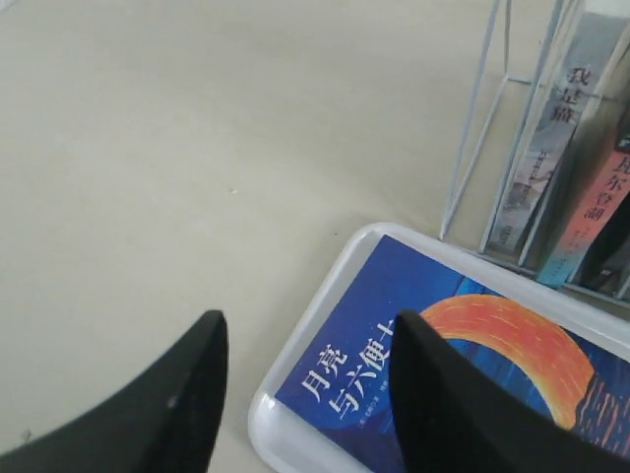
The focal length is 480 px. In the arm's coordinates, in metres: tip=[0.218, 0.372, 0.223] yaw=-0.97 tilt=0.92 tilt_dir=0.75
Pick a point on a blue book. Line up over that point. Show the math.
Blue book: pixel (567, 378)
Where the gripper would land: (373, 450)
Gap right in the image ≈ 0.124 m
Gap up in the image ≈ 0.040 m
Image right, in the arm's axes = (cos(yaw), sin(yaw)) = (cos(-0.97), sin(-0.97)) = (0.565, -0.825)
Image up, in the arm's axes = (-sin(yaw), cos(yaw)) = (0.825, 0.565)
Move = gap right × image right + gap up × image up = 0.124 × (0.565, -0.825) + 0.040 × (0.825, 0.565) = (0.103, -0.080) m
Goal = tip + move = (0.218, 0.372) + (0.103, -0.080) = (0.321, 0.292) m
Length of the move = √(0.103² + (-0.080)²) = 0.130 m
Already lined up (within 0.02 m)? 0.130 ≥ 0.02, so no
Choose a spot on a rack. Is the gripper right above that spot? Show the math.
Rack: pixel (451, 197)
Where the gripper would land: (373, 450)
Gap right in the image ≈ 0.075 m
Gap up in the image ≈ 0.190 m
Image right, in the arm's axes = (cos(yaw), sin(yaw)) = (cos(-0.97), sin(-0.97)) = (0.565, -0.825)
Image up, in the arm's axes = (-sin(yaw), cos(yaw)) = (0.825, 0.565)
Move = gap right × image right + gap up × image up = 0.075 × (0.565, -0.825) + 0.190 × (0.825, 0.565) = (0.199, 0.045) m
Goal = tip + move = (0.218, 0.372) + (0.199, 0.045) = (0.417, 0.417) m
Length of the move = √(0.199² + 0.045²) = 0.204 m
Lined up (within 0.02 m)? 0.204 ≥ 0.02, so no
